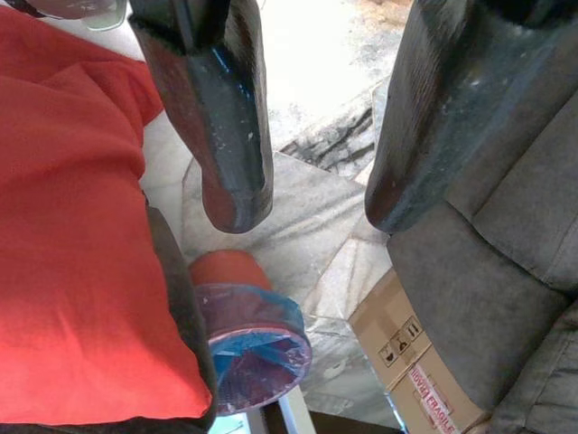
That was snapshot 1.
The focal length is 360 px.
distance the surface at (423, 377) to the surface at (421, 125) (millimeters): 950
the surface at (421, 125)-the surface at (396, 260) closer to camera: surface at (421, 125)
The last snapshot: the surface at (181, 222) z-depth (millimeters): 760
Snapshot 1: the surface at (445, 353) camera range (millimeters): 641
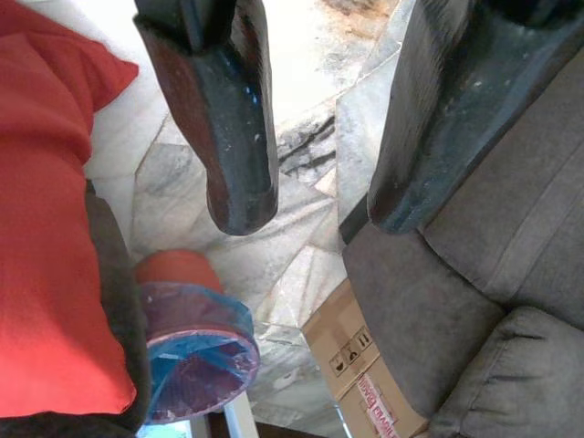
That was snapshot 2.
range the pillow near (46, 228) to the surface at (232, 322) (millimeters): 421
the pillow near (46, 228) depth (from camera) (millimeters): 259
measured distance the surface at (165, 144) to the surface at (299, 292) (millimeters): 557
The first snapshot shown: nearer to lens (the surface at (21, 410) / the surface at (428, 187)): surface at (428, 187)
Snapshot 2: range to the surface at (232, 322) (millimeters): 637
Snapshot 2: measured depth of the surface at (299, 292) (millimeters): 1024
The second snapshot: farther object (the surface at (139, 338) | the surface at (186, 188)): surface at (186, 188)
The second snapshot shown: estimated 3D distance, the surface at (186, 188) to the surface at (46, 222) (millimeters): 471
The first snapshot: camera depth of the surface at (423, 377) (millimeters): 871
